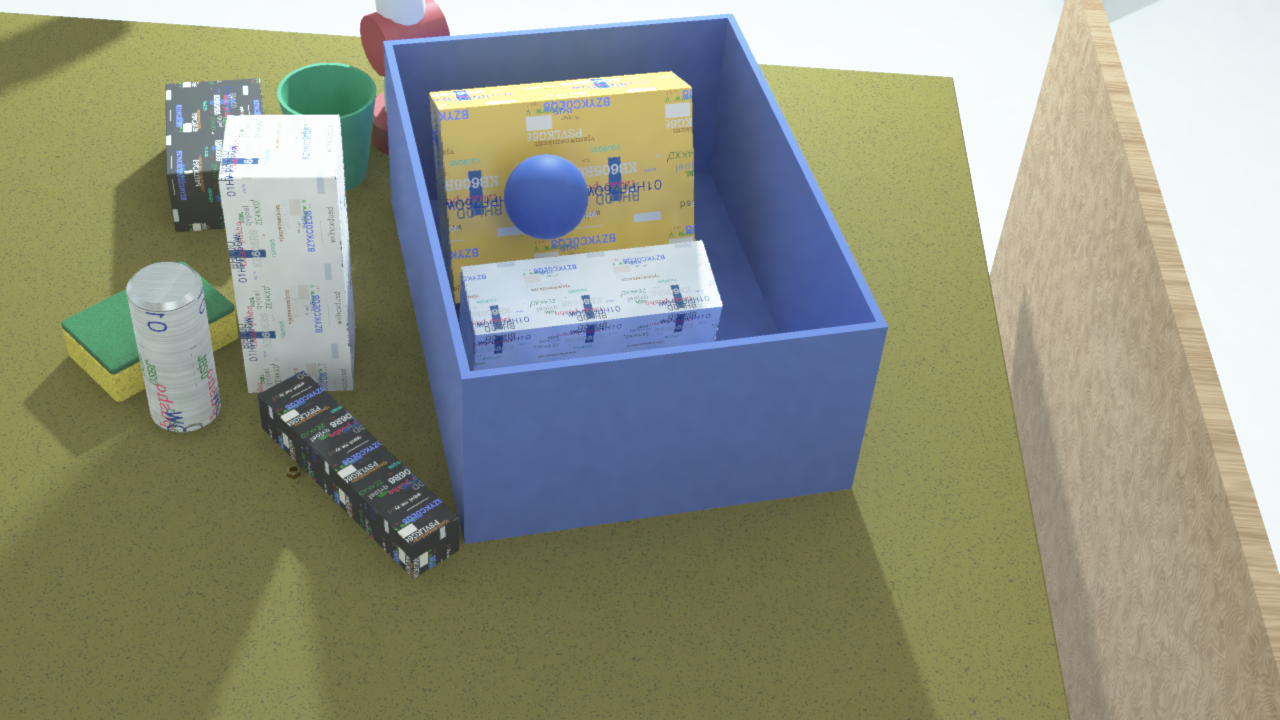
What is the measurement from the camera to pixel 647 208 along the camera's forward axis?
1396mm

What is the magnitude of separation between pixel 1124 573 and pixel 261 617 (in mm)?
678

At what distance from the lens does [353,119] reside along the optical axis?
1460 millimetres

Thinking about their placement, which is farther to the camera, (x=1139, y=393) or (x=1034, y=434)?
(x=1034, y=434)

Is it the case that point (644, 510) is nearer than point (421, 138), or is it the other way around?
point (644, 510)

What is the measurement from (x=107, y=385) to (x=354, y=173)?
314mm

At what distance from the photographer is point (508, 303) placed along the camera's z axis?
4.319ft

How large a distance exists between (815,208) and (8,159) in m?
0.742

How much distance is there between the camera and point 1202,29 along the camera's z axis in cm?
314.3

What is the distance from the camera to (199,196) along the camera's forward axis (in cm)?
144.6

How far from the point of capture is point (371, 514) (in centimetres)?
121.8

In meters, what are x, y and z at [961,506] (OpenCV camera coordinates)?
(0.246, 0.112, 1.298)

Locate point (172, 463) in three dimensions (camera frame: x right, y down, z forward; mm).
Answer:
(-352, 78, 1279)

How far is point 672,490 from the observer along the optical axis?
125.5 centimetres

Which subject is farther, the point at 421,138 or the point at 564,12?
the point at 564,12

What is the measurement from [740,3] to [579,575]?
2060mm

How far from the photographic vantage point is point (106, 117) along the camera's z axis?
1578mm

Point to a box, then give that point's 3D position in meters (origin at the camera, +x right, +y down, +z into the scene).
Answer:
(289, 248), at (-0.255, -0.081, 1.237)
